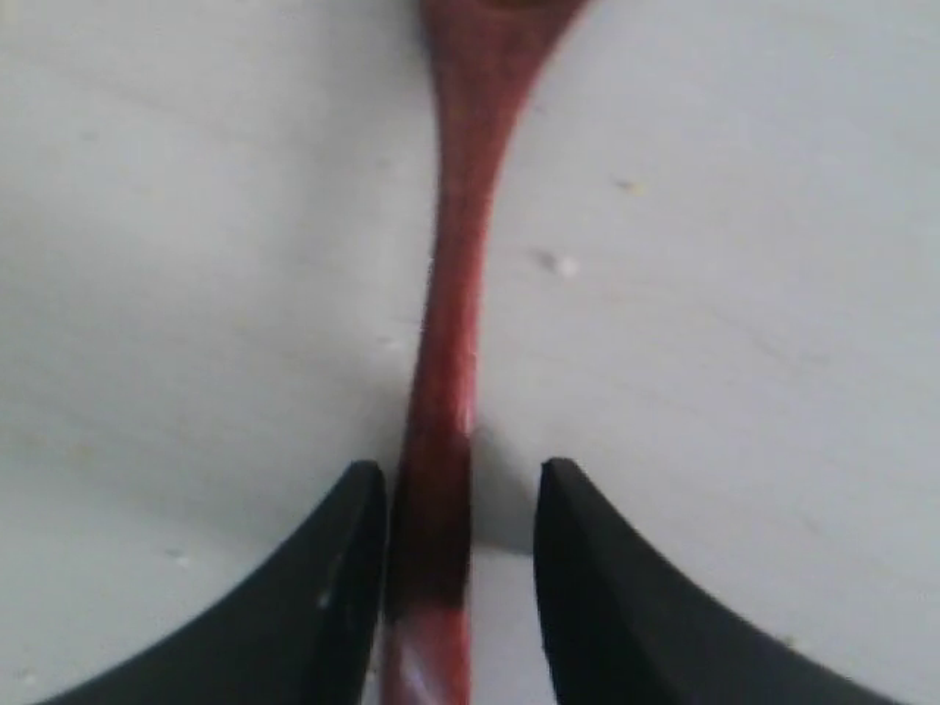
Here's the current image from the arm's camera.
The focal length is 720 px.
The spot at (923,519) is 0.0 inches above the table.
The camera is 5.0 inches above the table.
